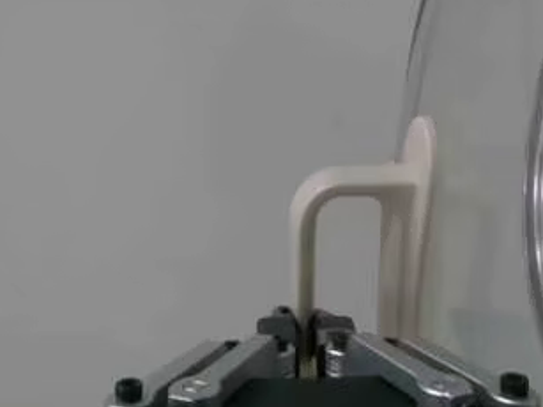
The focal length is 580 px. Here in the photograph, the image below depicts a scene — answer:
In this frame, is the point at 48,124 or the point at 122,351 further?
the point at 122,351

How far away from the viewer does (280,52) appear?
54.0 centimetres

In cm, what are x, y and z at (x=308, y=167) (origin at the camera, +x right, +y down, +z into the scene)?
(3.6, -3.5, 56.3)

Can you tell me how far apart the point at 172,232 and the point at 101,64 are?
0.177 meters

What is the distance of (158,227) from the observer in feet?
1.928

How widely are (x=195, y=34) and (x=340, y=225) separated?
231mm

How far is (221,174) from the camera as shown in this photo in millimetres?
574

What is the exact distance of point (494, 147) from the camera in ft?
1.794

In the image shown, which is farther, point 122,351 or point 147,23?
point 122,351

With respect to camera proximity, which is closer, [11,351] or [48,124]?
[48,124]

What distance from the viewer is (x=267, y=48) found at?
54.0 cm

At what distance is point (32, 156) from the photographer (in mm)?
568

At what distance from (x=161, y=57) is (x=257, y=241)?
0.202 m

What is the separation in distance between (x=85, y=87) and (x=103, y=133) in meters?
0.046

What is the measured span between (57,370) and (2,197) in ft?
0.623

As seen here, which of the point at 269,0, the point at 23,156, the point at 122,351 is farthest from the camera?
the point at 122,351

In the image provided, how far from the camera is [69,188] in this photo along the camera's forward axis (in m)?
0.577

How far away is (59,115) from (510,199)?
0.437 meters

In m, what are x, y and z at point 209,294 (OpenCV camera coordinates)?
(-0.064, 0.093, 0.600)

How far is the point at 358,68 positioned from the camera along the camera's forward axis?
54.0cm

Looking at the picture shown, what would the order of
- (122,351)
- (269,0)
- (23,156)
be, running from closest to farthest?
(269,0) → (23,156) → (122,351)

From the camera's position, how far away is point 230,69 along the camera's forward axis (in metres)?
0.545

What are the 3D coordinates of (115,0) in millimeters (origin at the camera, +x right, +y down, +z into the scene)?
(-144, -187, 531)
